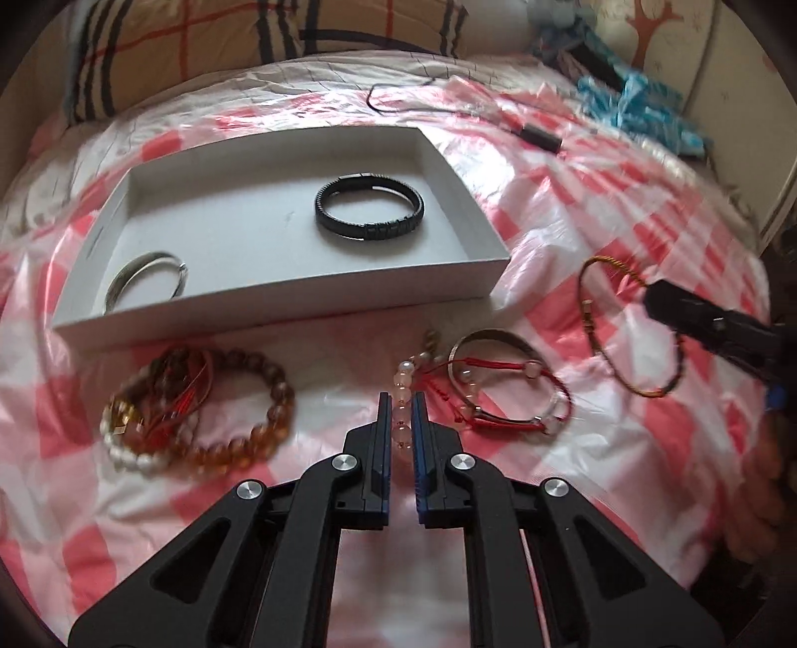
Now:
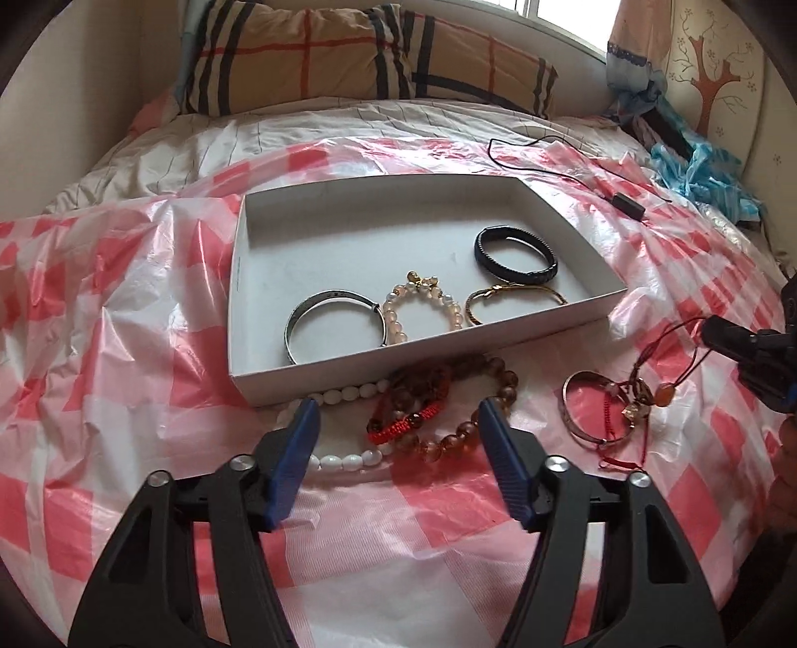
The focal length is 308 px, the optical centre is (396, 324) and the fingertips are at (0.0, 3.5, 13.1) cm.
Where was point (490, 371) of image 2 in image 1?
[251, 368]
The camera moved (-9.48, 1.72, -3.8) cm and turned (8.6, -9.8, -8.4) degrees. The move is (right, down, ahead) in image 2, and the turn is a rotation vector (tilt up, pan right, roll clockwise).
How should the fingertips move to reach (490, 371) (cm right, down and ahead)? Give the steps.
Same point in image 1: (251, 368)
Lens distortion: small
Corrected for the turn = (251, 368) rotated by (-8.6, 9.8, 8.4) degrees = (300, 395)
Shift in x = 300 − 490 = -190 px
Pixels from centre = 300 − 396 = -96 px
Depth = (focal length × move right − pixels from centre × move ahead) / shift = (308 × (-9.48) − (-96) × (-3.8)) / (-190) = (-2919.84 − 364.8) / (-190) = -3284.64 / (-190) = 17.3 cm
Right of the camera ≈ 5.6 cm
Down from the camera ≈ 2.8 cm
Offset = (right, down, depth) − fingertips = (5.6, 2.8, 17.3) − (0.0, 3.5, 13.1) = (5.6, -0.7, 4.2) cm
Between the fingers? no
